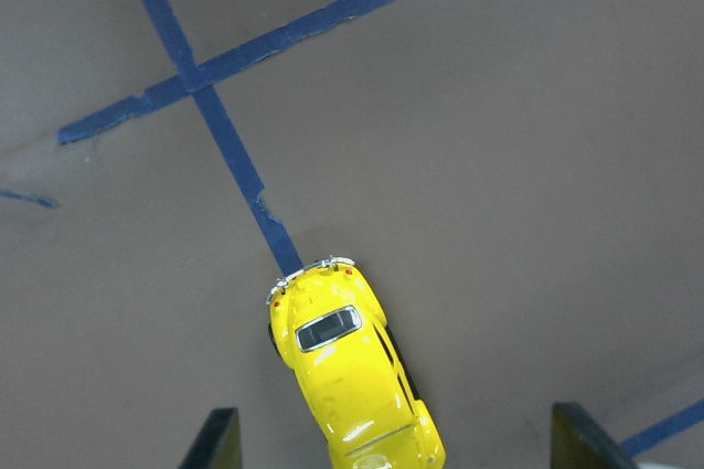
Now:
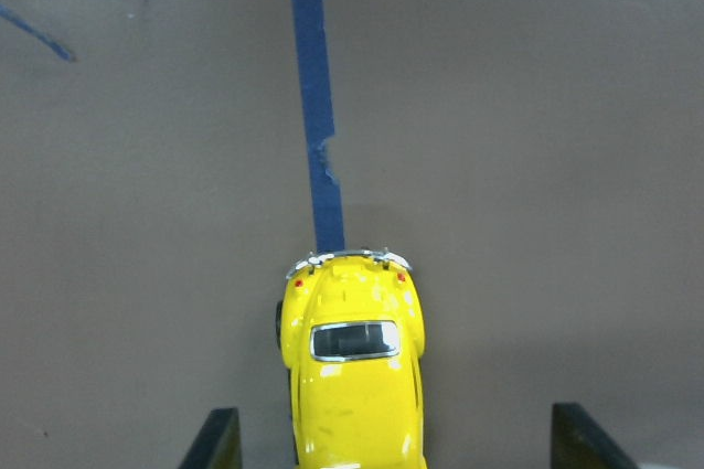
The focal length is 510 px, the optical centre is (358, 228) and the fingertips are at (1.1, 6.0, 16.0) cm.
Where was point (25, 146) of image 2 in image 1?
[44, 280]
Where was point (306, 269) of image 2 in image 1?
[278, 292]
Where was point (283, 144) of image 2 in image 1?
[229, 208]
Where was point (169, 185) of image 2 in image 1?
[158, 269]
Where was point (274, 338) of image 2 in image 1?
[274, 352]
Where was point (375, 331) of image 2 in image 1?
[343, 317]
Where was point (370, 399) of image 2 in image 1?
[352, 364]
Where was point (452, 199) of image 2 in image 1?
[368, 203]
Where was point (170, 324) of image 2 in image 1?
[195, 371]
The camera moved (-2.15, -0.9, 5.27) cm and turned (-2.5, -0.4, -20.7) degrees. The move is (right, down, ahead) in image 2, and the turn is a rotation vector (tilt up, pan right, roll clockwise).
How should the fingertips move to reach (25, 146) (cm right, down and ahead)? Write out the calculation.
Same point in image 1: (44, 280)
Lens distortion: small
Without the rotation = (44, 280) rotated by (2.5, 0.4, 20.7) degrees = (54, 145)
Parallax in x = 54 − 25 = 29 px
Pixels from centre = 54 − 358 = -304 px
Depth = (focal length × move right − pixels from centre × move ahead) ÷ parallax = (510 × (-2.15) − (-304) × 5.27) ÷ 29 = (-1096.5 − (-1602.08)) ÷ 29 = 505.58 ÷ 29 = 17.4 cm
Right of the camera = (x − centre x) × depth ÷ focal length = (25 − 358) × 17.4 ÷ 510 = -11.4 cm
Down from the camera = (y − centre y) × depth ÷ focal length = (146 − 228) × 17.4 ÷ 510 = -2.8 cm
Offset = (right, down, depth) − fingertips = (-11.4, -2.8, 17.4) − (1.1, 6.0, 16.0) = (-12.5, -8.8, 1.4) cm
If I closed now, would that point be between the fingertips? no
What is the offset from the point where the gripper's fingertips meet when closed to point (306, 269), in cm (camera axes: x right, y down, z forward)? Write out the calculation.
Same point in image 1: (278, 292)
Lens distortion: small
Without the rotation = (278, 292) rotated by (2.5, 0.4, 20.7) degrees = (268, 238)
Parallax in x = 268 − 306 = -38 px
Pixels from centre = 268 − 358 = -90 px
Depth = (focal length × move right − pixels from centre × move ahead) ÷ parallax = (510 × (-2.15) − (-90) × 5.27) ÷ (-38) = (-1096.5 − (-474.3)) ÷ (-38) = -622.2 ÷ (-38) = 16.4 cm
Right of the camera = (x − centre x) × depth ÷ focal length = (306 − 358) × 16.4 ÷ 510 = -1.7 cm
Down from the camera = (y − centre y) × depth ÷ focal length = (269 − 228) × 16.4 ÷ 510 = 1.3 cm
Offset = (right, down, depth) − fingertips = (-1.7, 1.3, 16.4) − (1.1, 6.0, 16.0) = (-2.8, -4.7, 0.4) cm
If I closed now, would that point be between the fingertips? no
